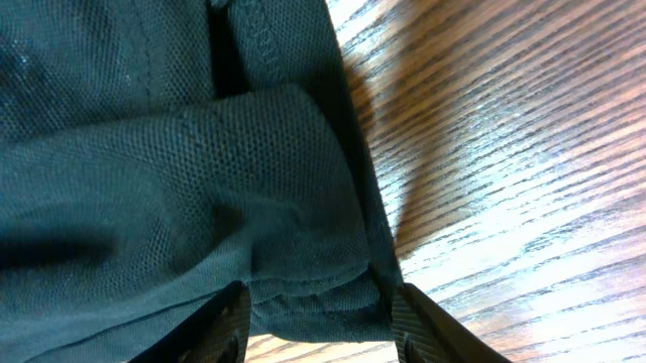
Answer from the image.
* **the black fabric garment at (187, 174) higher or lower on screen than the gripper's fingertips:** higher
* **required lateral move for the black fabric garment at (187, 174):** left
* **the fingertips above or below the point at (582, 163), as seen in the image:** below
